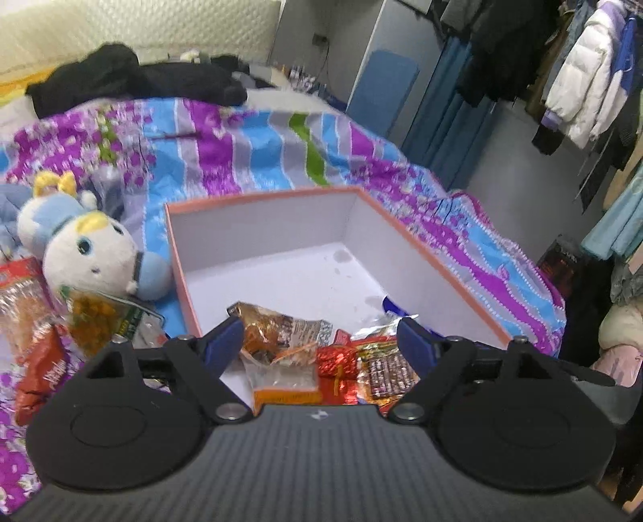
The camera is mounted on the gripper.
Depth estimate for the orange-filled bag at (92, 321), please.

Roughly 24.5 centimetres

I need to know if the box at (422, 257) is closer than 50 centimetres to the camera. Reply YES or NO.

YES

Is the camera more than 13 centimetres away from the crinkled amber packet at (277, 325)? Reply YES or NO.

YES

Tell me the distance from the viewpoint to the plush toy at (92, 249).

Roughly 26.4 centimetres

